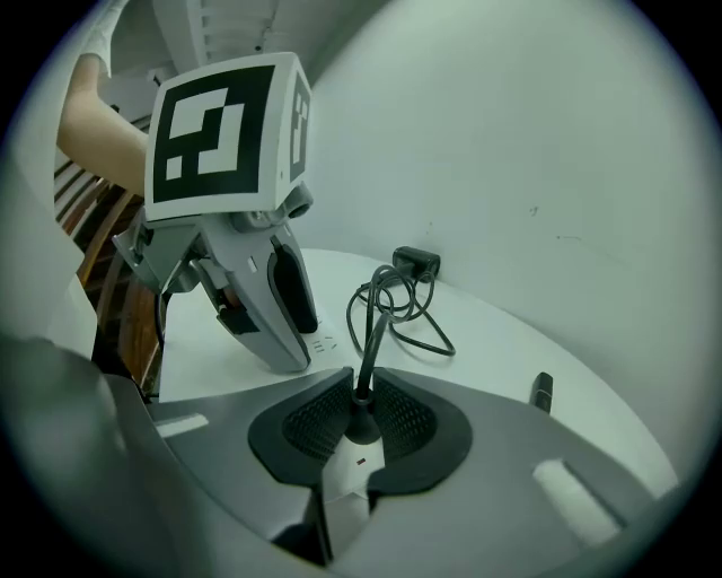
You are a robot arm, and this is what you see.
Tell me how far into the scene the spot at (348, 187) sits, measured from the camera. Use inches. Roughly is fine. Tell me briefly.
The estimated depth of the spot at (348, 187) from the camera is 29 inches.
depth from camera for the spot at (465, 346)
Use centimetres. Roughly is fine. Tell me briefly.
Along the camera's viewing axis, the spot at (465, 346) is 20 centimetres out.
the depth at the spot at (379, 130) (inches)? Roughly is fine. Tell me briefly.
The depth of the spot at (379, 130) is 20 inches.
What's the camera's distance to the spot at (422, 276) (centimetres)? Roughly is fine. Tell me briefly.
From the viewpoint of this photo, the spot at (422, 276) is 40 centimetres away.
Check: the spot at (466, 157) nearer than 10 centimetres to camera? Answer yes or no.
No.
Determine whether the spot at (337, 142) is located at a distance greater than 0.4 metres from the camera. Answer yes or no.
Yes.
